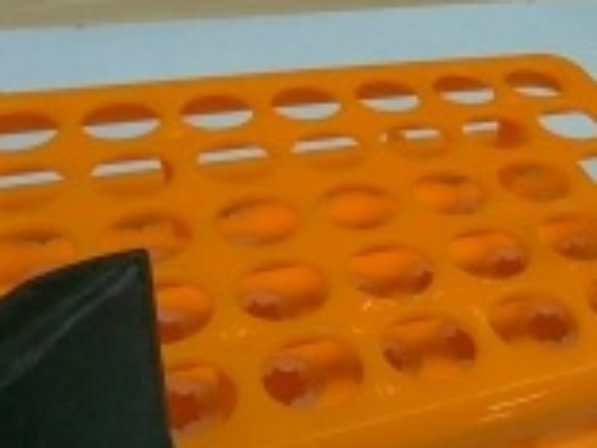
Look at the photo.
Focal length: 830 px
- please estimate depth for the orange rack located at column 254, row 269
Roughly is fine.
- 174mm
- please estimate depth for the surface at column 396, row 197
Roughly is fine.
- 192mm
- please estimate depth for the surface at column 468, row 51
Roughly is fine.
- 352mm
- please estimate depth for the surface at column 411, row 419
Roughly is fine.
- 144mm
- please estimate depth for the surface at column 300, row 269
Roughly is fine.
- 175mm
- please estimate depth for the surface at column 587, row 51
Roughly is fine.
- 355mm
